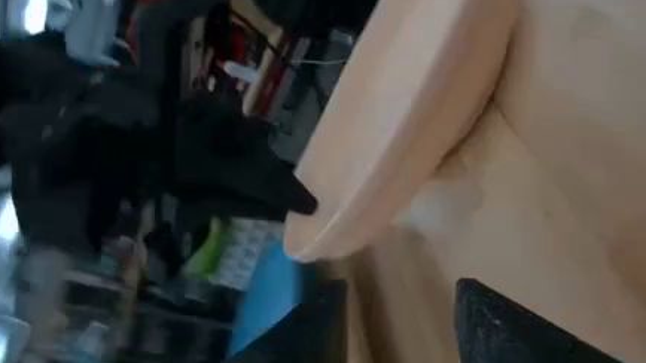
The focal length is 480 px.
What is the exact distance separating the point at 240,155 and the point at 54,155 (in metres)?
0.087

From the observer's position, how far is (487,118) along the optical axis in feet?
1.247

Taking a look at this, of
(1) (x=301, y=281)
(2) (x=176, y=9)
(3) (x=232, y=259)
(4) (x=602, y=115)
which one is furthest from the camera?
(3) (x=232, y=259)

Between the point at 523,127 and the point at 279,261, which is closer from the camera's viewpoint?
the point at 523,127

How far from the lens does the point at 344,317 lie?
0.322ft

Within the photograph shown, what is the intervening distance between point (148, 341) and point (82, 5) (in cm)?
292.2

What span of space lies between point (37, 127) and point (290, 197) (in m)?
0.123

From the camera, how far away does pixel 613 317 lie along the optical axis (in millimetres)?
220

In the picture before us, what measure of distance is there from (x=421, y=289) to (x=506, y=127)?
144mm

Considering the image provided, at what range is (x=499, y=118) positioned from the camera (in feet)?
1.198

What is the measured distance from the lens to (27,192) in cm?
23.1

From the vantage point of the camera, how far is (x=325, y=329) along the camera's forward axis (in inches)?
2.99

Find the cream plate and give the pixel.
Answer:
(424,95)

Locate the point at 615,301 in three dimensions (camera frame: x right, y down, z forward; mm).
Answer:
(145, 59, 222)

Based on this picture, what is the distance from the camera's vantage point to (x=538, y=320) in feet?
0.254

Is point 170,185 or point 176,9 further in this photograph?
point 170,185

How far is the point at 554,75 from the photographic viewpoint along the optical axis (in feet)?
1.059

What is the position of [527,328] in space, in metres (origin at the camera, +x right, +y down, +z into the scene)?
(0.033, 0.024, 0.074)
